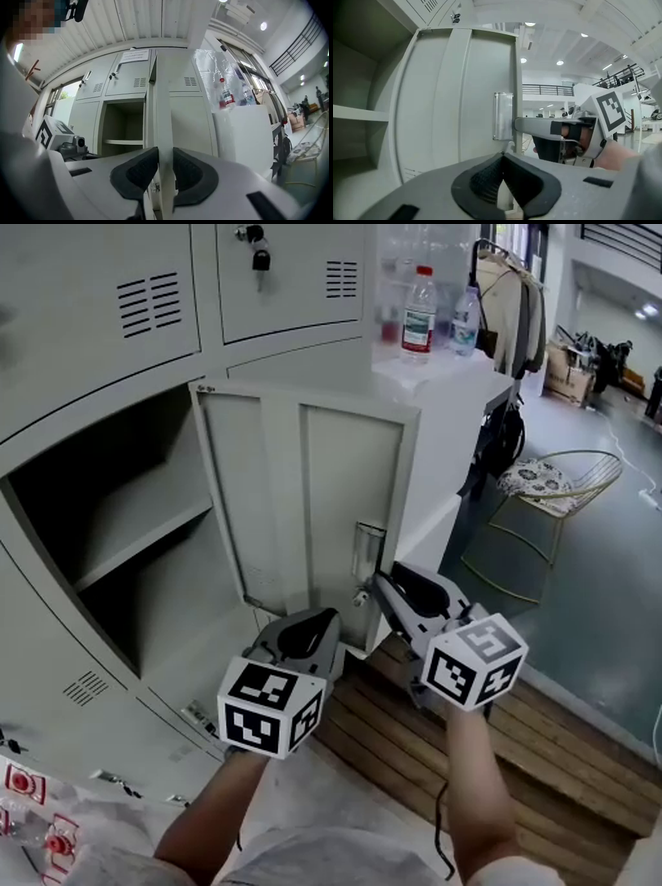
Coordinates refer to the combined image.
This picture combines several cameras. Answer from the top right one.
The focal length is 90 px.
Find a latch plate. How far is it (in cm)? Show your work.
Pixel: (503, 115)
Edge pixels: (502, 140), (503, 92)
Size in the image = sqrt((503 - 502)^2 + (140 - 92)^2) = 48 px
True size: about 9.7 cm
Depth = focal length * true size / size in the image = 90 * 9.7 / 48 = 18.2 cm
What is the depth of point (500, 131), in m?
0.173
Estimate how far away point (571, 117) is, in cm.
15.2
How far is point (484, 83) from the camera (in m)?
0.181
